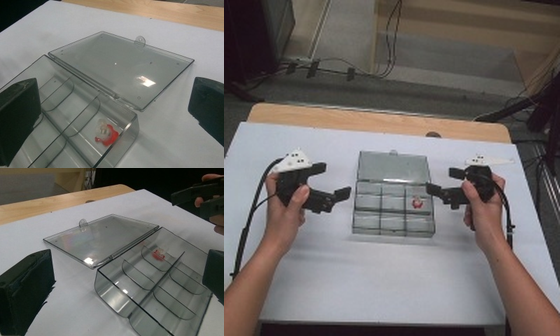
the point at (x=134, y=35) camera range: 28.7 centimeters
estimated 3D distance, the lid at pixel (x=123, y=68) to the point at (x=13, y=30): 38.7 centimeters
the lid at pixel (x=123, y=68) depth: 24.2 centimeters
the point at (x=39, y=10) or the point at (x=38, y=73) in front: The point at (x=38, y=73)
